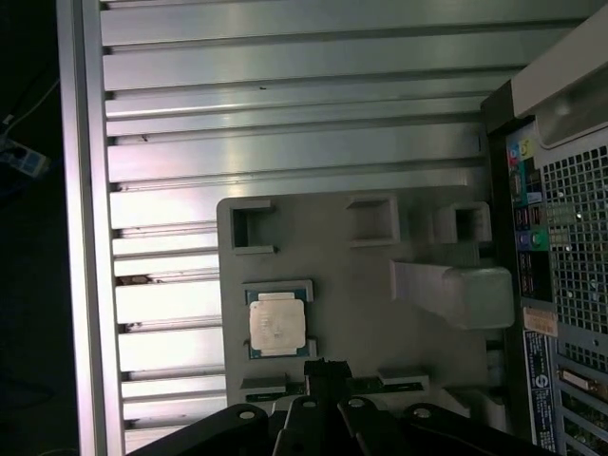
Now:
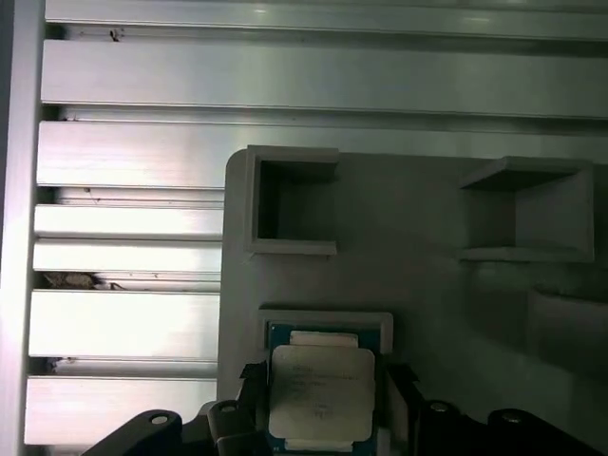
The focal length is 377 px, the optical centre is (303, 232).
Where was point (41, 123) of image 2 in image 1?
[110, 195]
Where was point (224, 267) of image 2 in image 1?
[220, 264]
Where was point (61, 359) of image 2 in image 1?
[133, 324]
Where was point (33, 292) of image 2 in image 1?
[116, 288]
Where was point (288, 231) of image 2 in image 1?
[252, 241]
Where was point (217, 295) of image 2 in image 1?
[217, 280]
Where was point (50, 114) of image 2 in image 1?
[113, 187]
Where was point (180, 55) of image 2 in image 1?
[183, 147]
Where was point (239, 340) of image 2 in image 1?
[232, 302]
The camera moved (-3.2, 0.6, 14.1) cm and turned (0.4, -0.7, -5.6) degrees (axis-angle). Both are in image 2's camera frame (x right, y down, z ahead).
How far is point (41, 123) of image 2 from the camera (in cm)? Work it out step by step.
Match in image 1: (110, 195)
Lens distortion: small
With the camera's turn undone = (110, 195) rotated by (-0.4, 0.7, 5.6) degrees = (120, 180)
Shift in x = 120 − 41 = 79 px
Pixels from centre = 120 − 303 = -183 px
Depth = (focal length × move right − pixels from centre × move ahead) / shift = (377 × (-3.2) − (-183) × 14.1) / 79 = (-1206.4 − (-2580.3)) / 79 = 1373.9 / 79 = 17.4 cm
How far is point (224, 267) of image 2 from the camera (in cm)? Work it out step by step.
Match in image 1: (220, 264)
Lens distortion: small
With the camera's turn undone = (220, 264) rotated by (-0.4, 0.7, 5.6) degrees = (222, 259)
Shift in y = 259 − 267 = -8 px, too small to triangulate
Estimated depth ≈ 16.9 cm
